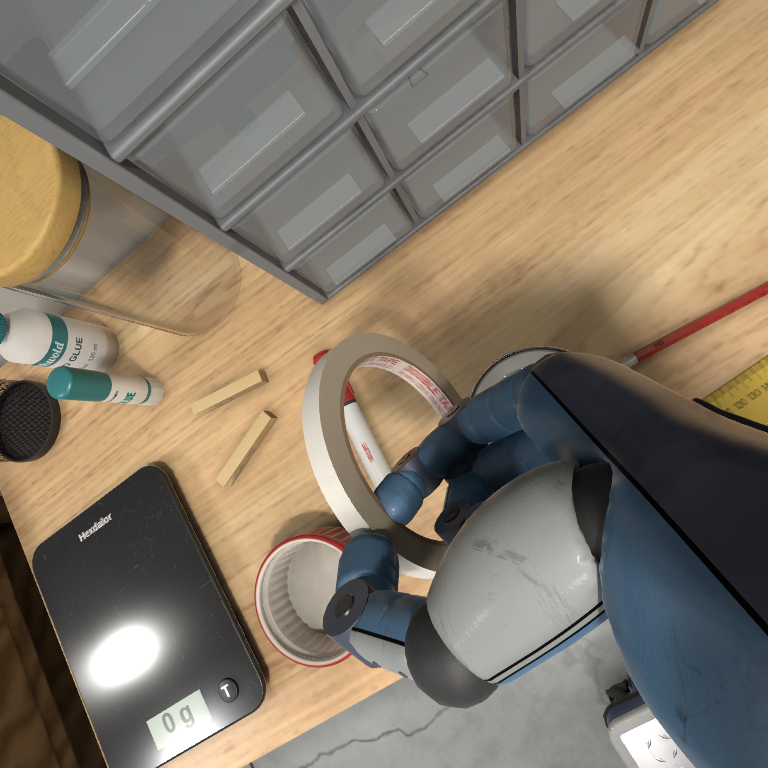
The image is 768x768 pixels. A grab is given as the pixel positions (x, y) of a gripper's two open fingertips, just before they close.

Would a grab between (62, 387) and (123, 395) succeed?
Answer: Yes

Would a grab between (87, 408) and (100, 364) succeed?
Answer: Yes

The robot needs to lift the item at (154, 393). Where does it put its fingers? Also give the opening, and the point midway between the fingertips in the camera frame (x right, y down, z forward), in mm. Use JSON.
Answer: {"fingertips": [[89, 415], [97, 357]], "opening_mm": 46, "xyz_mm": [-232, 2, 391]}

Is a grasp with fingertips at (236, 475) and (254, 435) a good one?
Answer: No

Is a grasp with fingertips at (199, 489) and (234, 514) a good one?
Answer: No

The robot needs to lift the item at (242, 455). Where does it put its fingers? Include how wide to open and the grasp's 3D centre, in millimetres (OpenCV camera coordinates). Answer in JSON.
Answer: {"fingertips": [[236, 436], [263, 460]], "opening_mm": 34, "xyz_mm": [-114, 55, 417]}

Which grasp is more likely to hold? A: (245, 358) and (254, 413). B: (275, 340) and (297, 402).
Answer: A

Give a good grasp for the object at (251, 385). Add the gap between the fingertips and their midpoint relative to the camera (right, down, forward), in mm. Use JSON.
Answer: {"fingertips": [[226, 377], [238, 411]], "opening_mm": 33, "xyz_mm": [-132, 9, 427]}

